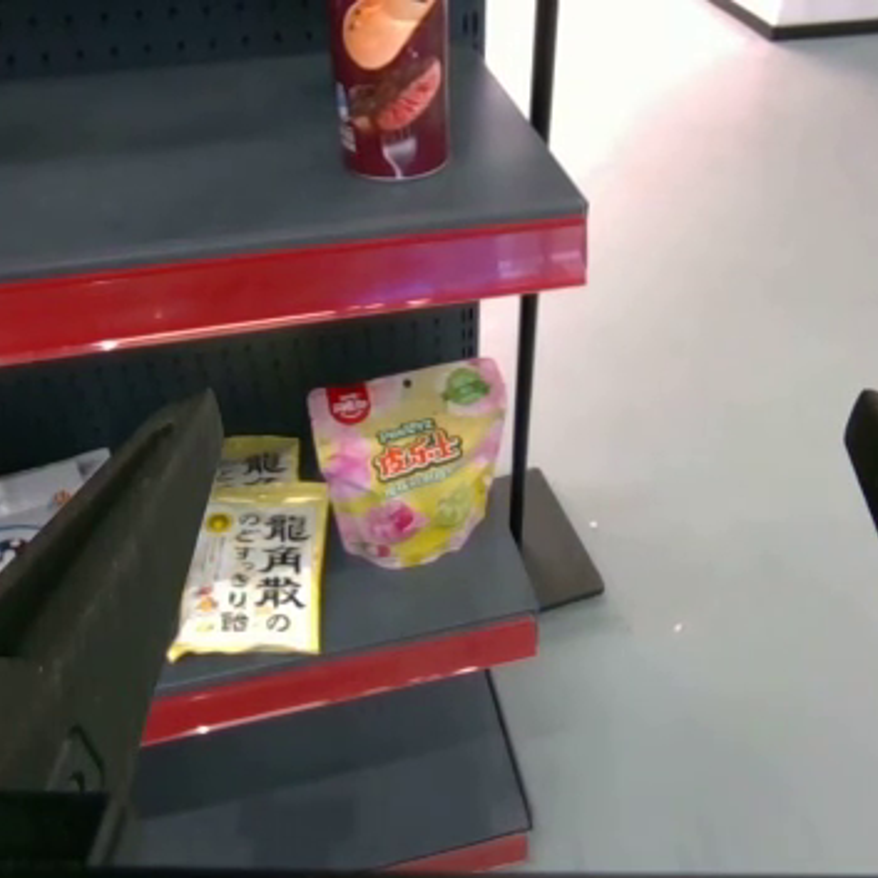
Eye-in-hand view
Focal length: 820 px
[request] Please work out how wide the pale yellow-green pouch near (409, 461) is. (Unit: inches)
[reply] Maybe 6.5 in.
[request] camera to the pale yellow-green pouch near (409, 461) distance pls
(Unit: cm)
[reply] It's about 75.3 cm away.
